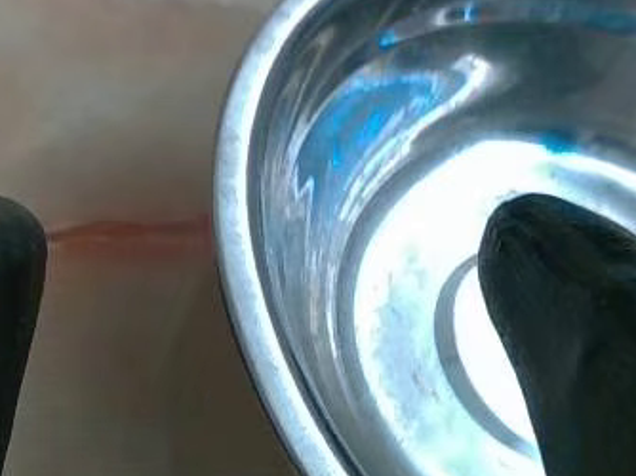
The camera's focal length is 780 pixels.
point x=438, y=395 depth (from camera) - 15 centimetres.
farther item, point x=254, y=275 vs point x=185, y=452 - Point x=185, y=452.
sensor-to-point x=237, y=147 distance - 11 centimetres.
